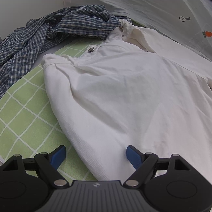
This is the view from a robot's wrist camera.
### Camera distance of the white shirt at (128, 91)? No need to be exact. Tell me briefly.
About 171 millimetres.

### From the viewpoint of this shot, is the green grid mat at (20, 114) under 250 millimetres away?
yep

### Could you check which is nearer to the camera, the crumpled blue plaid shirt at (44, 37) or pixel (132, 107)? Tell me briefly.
Pixel (132, 107) is closer to the camera.

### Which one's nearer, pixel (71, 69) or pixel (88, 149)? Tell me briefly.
Pixel (88, 149).

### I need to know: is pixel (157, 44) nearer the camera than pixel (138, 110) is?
nope

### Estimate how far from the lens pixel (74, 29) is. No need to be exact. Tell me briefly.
It's about 261 millimetres away.

